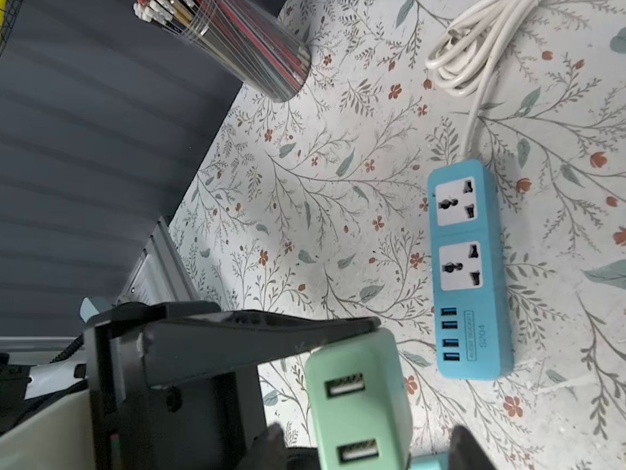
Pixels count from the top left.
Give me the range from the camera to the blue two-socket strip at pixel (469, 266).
around 0.270 meters
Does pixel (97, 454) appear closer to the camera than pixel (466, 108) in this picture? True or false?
true
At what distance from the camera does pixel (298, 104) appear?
around 0.505 meters
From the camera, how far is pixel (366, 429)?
around 0.111 meters
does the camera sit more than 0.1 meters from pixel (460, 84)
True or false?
true
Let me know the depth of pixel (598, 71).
around 0.254 meters
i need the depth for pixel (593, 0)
around 0.265 meters
